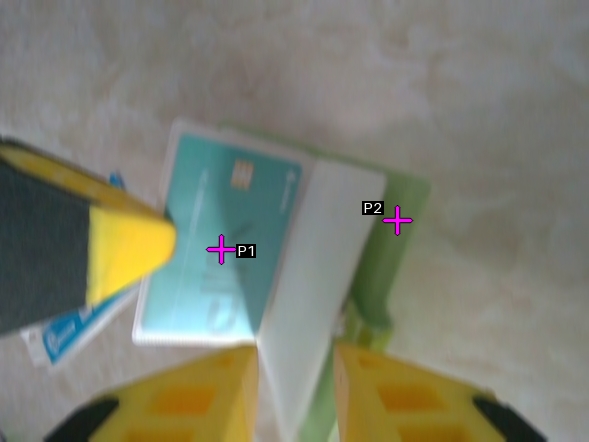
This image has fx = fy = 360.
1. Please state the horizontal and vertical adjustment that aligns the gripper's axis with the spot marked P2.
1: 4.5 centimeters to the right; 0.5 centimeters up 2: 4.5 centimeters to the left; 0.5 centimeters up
1: 4.5 centimeters to the right; 0.5 centimeters up
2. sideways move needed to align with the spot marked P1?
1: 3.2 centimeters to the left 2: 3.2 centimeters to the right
1: 3.2 centimeters to the left
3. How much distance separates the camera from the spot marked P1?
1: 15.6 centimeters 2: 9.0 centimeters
1: 15.6 centimeters
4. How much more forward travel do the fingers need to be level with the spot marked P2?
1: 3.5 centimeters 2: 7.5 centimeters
2: 7.5 centimeters
